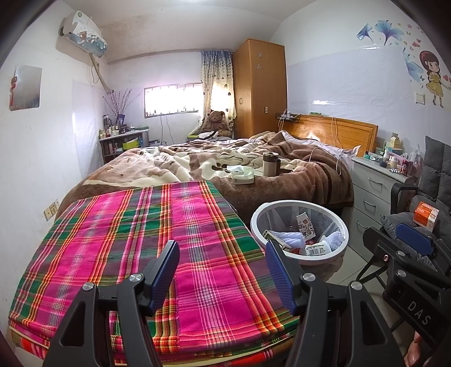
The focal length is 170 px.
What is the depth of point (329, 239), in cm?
32.1
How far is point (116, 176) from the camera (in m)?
0.80
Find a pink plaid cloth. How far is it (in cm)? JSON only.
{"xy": [140, 240], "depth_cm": 33.6}
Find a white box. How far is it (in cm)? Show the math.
Pixel: (242, 174)
Edges: (230, 175), (254, 175)
Span in pixels = 254 - 230 = 24 px
True span ≈ 10.6 cm
Depth = focal length * true span / span in pixels = 170 * 10.6 / 24 = 75.1 cm
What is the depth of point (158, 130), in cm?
253.7
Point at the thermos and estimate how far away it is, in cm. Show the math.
Pixel: (269, 163)
Edges: (262, 164), (280, 164)
Span in pixels = 280 - 262 = 18 px
True span ≈ 9.2 cm
Depth = focal length * true span / span in pixels = 170 * 9.2 / 18 = 86.9 cm
